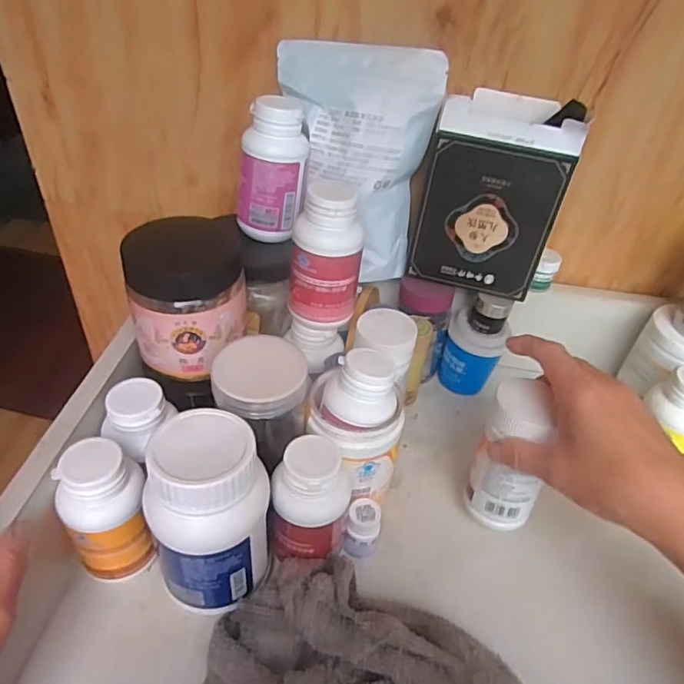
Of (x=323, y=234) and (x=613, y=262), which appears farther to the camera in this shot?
(x=613, y=262)

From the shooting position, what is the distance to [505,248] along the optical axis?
47.4 centimetres

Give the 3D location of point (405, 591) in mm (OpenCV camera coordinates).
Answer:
(46, 182, 405)

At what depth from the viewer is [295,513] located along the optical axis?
0.355 m

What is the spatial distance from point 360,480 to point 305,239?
18.1 cm

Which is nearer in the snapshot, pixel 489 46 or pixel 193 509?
pixel 193 509

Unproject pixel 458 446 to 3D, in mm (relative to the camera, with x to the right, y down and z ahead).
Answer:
(110, 98, 522)

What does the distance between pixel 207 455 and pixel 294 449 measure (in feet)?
0.218

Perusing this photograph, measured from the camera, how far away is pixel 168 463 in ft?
0.990

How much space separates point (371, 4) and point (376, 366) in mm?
275

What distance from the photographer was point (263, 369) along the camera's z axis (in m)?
0.368

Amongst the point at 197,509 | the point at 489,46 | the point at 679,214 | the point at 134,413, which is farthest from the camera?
the point at 679,214

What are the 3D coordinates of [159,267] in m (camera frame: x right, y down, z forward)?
(-0.123, -0.050, 0.372)

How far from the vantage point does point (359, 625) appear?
1.100 feet

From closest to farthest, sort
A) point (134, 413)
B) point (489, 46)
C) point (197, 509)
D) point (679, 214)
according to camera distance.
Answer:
point (197, 509) → point (134, 413) → point (489, 46) → point (679, 214)

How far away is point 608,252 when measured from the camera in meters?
0.528

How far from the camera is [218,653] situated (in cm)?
33.8

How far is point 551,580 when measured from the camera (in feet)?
1.387

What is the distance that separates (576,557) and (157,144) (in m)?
0.509

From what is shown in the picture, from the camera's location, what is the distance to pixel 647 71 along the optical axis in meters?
0.422

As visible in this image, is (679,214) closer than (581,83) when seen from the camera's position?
No

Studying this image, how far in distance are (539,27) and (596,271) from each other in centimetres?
23.5

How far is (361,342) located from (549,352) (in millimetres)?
151
